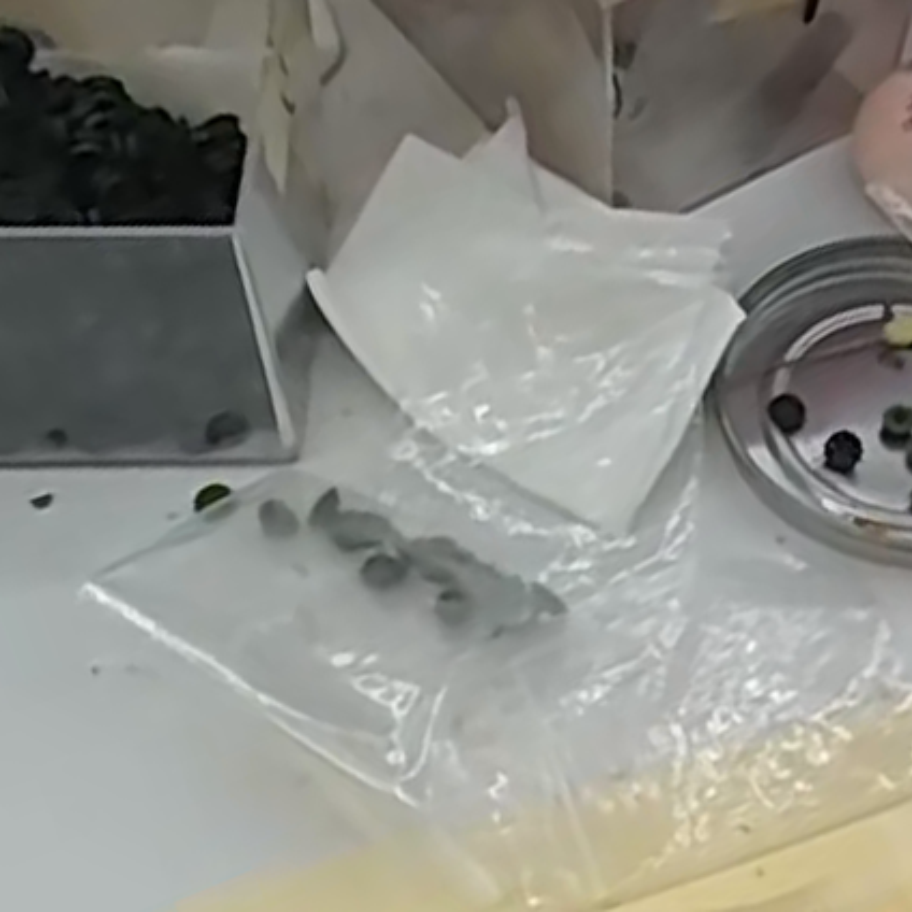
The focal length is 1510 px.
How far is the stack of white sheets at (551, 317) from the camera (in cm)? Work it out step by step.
Opposite edges: (363, 206), (699, 402)
Actual size ≈ 8.1 cm
Size in the image = √((699 − 363)² + (402 − 206)²) = 389 px
Distance from the camera = focal length × actual size ÷ size in the image = 1510 × 8.1 ÷ 389 = 31.4 cm
